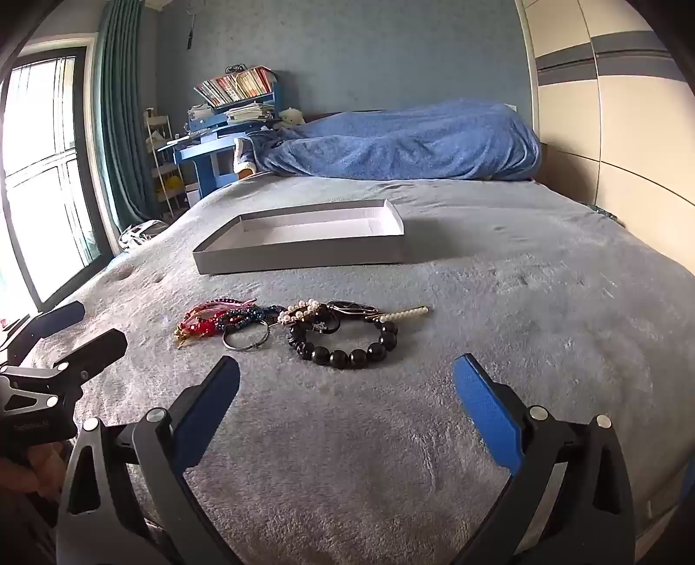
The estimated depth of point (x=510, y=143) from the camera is 31 inches.
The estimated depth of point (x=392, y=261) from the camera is 13 inches.
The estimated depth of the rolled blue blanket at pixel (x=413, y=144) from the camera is 39 inches.
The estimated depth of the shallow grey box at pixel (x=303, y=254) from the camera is 13 inches.
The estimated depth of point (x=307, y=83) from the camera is 59 inches.
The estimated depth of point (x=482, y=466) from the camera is 4 inches.
